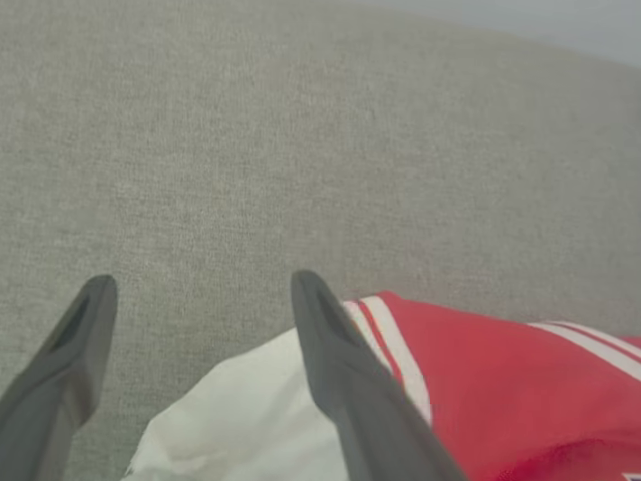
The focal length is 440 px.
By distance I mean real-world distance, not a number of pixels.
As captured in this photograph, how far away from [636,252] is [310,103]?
0.729 feet

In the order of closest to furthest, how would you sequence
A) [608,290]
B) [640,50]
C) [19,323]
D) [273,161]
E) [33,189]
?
[19,323]
[33,189]
[273,161]
[608,290]
[640,50]

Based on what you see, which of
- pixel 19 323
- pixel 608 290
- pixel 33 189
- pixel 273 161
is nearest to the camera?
pixel 19 323

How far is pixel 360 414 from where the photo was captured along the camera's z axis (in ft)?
0.237

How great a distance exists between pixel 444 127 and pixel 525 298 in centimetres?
11.8

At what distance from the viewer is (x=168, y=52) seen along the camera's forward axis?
265 millimetres

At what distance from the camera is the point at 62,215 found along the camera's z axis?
7.57 inches

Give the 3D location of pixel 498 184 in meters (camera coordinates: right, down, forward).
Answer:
(0.106, -0.034, 0.298)

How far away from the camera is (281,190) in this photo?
24.0 cm

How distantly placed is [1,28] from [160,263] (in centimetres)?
18.6

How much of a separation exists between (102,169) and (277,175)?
9.3 centimetres

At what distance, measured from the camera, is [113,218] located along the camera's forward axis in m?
0.200

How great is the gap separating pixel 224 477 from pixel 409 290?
134 millimetres

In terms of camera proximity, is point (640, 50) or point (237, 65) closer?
point (237, 65)

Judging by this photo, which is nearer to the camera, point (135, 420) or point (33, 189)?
point (135, 420)

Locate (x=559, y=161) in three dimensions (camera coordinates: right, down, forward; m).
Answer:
(0.156, -0.052, 0.330)

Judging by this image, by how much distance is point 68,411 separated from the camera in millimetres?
67

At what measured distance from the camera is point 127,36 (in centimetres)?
26.3

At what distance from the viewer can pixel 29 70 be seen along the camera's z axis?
22.5cm

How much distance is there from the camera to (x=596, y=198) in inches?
12.74

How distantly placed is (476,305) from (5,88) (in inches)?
10.99

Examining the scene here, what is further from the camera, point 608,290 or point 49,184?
point 608,290

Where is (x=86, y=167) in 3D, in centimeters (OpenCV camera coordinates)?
(-11.8, -3.8, 20.7)
